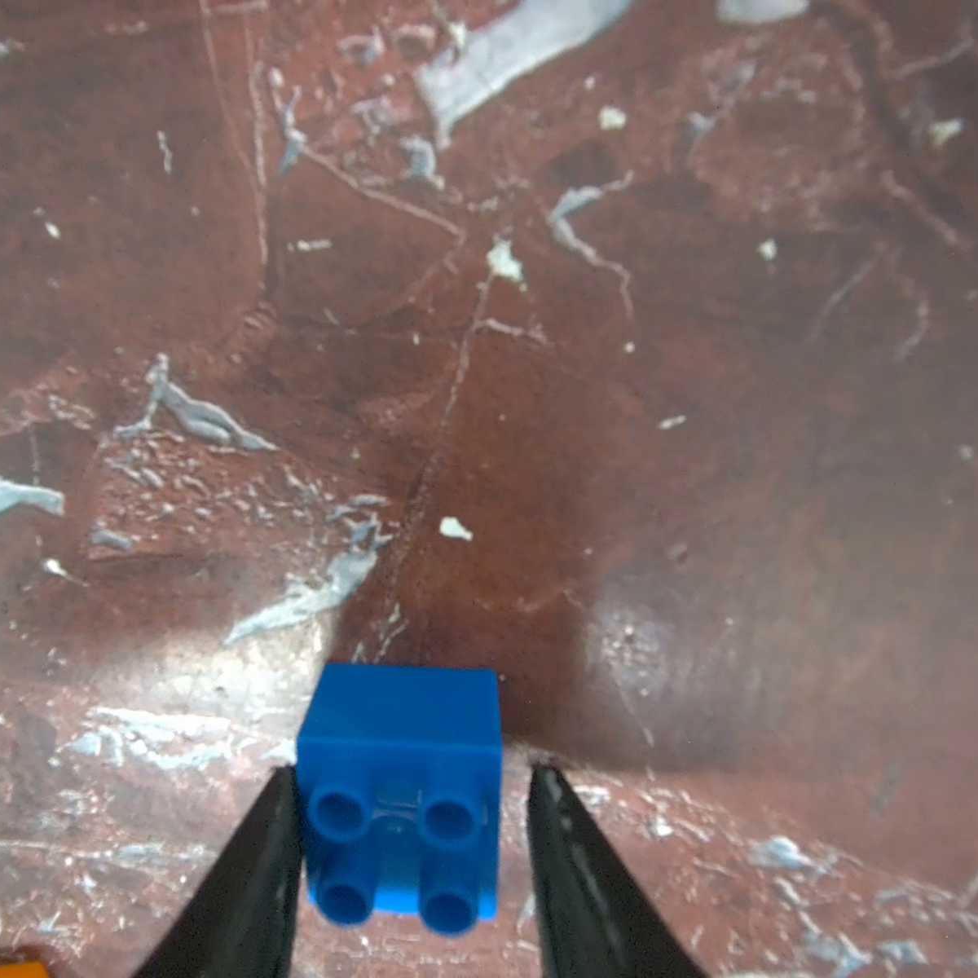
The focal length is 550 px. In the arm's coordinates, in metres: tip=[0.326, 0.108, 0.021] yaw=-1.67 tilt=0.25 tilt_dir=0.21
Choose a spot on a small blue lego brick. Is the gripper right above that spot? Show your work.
Small blue lego brick: pixel (402, 728)
Going straight down, the gripper lands at: (416, 794)
Offset right in the picture ≈ -0.002 m
Offset up in the picture ≈ 0.016 m
Picture right, in the arm's axes = (cos(yaw), sin(yaw)) = (cos(-1.67), sin(-1.67)) = (-0.099, -0.995)
Picture up, in the arm's axes = (-sin(yaw), cos(yaw)) = (0.995, -0.099)
Move = offset right × picture right + offset up × picture up = -0.002 × (-0.099, -0.995) + 0.016 × (0.995, -0.099) = (0.016, 0.000) m
New position = tip + move = (0.326, 0.108) + (0.016, 0.000) = (0.342, 0.108) m
Length of the move = √(0.016² + 0.000²) = 0.016 m
Lined up (within 0.02 m)? 0.016 < 0.02, so yes
